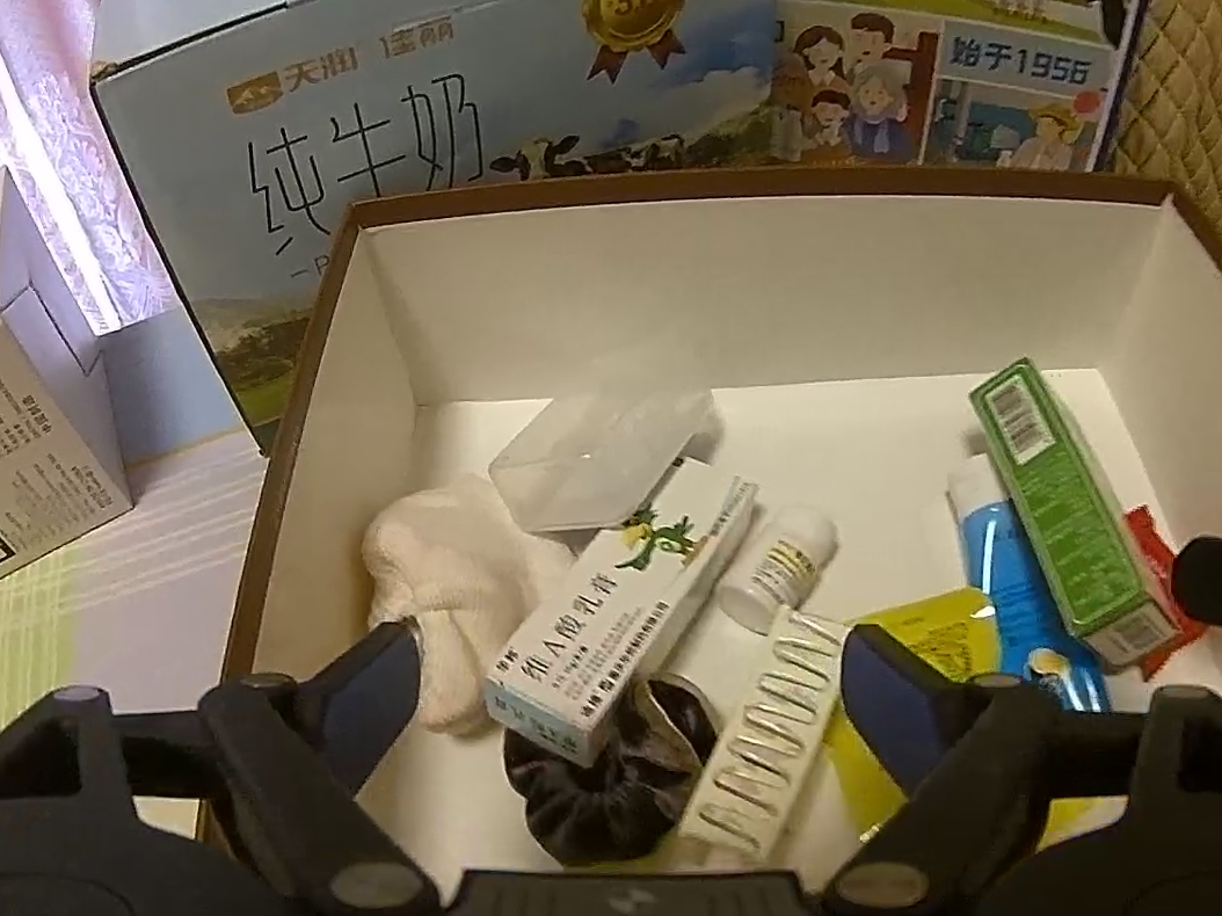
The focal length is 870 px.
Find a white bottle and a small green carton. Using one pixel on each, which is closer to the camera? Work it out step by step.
White bottle: pixel (787, 551), depth ≈ 32.8 cm
Small green carton: pixel (1084, 546), depth ≈ 27.0 cm
Compare the depths: 27.0 < 32.8
Closer to the camera: small green carton
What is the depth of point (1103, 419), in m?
0.379
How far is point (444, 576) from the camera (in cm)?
27.7
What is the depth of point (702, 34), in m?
0.342
